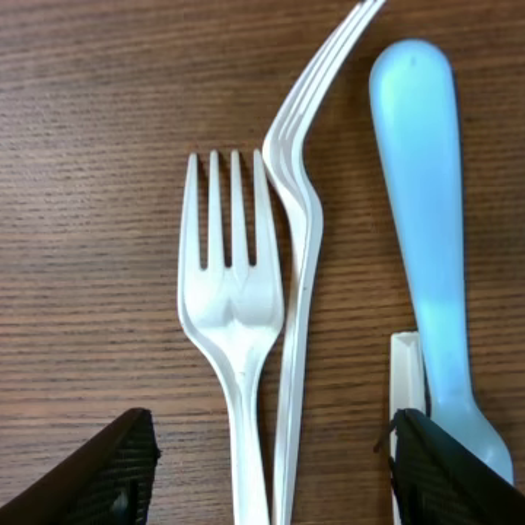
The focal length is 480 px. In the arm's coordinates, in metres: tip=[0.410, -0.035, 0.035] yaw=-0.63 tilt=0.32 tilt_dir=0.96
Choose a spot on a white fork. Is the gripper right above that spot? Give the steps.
White fork: at (235, 308)
Going straight down, the gripper lands at: (275, 357)
Offset right in the picture ≈ -0.010 m
Offset up in the picture ≈ 0.017 m
Picture right, in the arm's axes = (cos(yaw), sin(yaw)) = (cos(-0.63), sin(-0.63)) = (0.808, -0.589)
Picture up, in the arm's axes = (-sin(yaw), cos(yaw)) = (0.589, 0.808)
Move = offset right × picture right + offset up × picture up = -0.010 × (0.808, -0.589) + 0.017 × (0.589, 0.808) = (0.002, 0.020) m
New position = tip + move = (0.410, -0.035) + (0.002, 0.020) = (0.412, -0.015) m
Length of the move = √(0.002² + 0.020²) = 0.02010 m
Lined up (within 0.02 m)? 0.02010 ≥ 0.02, so no
